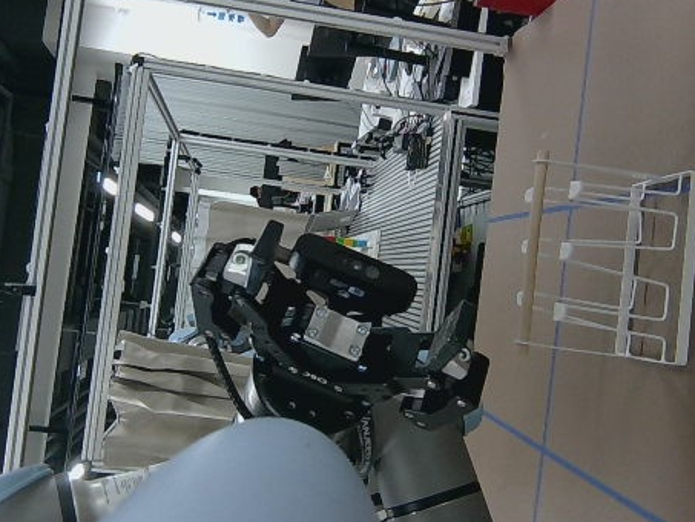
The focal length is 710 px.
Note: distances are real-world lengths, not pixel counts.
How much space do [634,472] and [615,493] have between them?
0.048m

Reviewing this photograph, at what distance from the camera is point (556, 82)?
1181mm

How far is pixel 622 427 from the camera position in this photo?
88.2 cm

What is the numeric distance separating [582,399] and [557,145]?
0.414 metres

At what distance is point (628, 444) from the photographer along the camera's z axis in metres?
0.862

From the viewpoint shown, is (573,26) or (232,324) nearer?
(232,324)

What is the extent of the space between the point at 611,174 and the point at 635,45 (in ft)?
0.563

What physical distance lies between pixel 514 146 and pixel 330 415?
98.8 cm

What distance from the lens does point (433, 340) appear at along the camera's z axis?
1.504 ft

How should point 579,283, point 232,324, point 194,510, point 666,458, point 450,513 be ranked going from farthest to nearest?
1. point 579,283
2. point 666,458
3. point 450,513
4. point 232,324
5. point 194,510

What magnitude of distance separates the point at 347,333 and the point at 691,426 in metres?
0.490

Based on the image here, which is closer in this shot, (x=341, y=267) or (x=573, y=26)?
(x=341, y=267)

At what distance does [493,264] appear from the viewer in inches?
54.50

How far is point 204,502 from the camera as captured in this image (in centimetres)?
12.2

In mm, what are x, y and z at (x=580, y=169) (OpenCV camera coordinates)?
(347, -136, 1061)

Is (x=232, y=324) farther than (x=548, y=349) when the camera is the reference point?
No

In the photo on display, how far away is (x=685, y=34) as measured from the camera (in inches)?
33.05

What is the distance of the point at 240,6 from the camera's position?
145.8 centimetres

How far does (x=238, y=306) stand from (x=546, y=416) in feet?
2.554

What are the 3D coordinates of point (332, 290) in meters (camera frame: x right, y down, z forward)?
(-0.010, 0.020, 0.474)

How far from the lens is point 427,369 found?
1.458 ft

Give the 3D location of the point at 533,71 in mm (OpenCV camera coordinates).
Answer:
(335, -342, 1282)

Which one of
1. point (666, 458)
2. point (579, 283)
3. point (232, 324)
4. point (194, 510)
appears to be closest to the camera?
point (194, 510)
